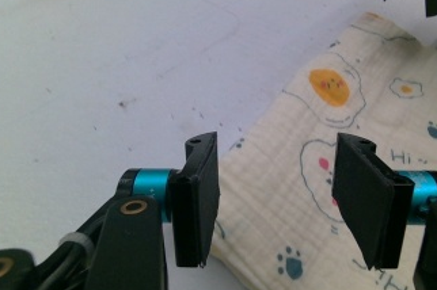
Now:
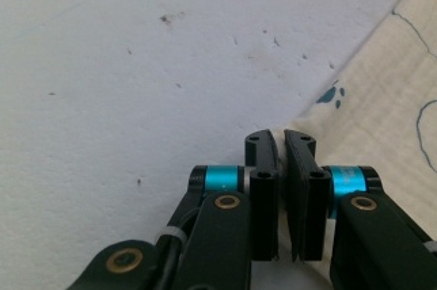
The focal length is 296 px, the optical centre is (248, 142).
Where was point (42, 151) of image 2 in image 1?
[28, 200]
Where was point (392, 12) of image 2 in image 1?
[283, 90]
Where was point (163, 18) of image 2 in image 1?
[120, 103]
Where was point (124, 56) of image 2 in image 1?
[90, 131]
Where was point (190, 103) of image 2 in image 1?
[138, 160]
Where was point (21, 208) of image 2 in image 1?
[10, 240]
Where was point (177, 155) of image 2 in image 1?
hidden
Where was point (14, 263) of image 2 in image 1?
hidden
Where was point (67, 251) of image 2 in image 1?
hidden
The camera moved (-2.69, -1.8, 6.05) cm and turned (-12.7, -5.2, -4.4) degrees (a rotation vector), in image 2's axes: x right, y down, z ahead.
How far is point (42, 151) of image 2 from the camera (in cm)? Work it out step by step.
Same point in image 1: (28, 200)
Lens distortion: small
Corrected for the turn = (28, 200) rotated by (12.7, 5.2, 4.4) degrees = (68, 117)
Shift in y = 117 - 151 = -34 px
Pixels from centre = 117 - 142 = -25 px
Depth = (focal length * move down - pixels from centre * move ahead) / shift = (296 * (-1.8) - (-25) * 6.05) / (-34) = (-532.8 - (-151.25)) / (-34) = -381.55 / (-34) = 11.2 cm
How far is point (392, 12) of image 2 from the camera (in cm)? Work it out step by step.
Same point in image 1: (283, 90)
Lens distortion: small
Corrected for the turn = (283, 90) rotated by (12.7, 5.2, 4.4) degrees = (321, 21)
Shift in x = 321 - 392 = -71 px
Pixels from centre = 321 - 248 = 73 px
Depth = (focal length * move right - pixels from centre * move ahead) / shift = (296 * (-2.69) - 73 * 6.05) / (-71) = (-796.24 - 441.65) / (-71) = -1237.89 / (-71) = 17.4 cm
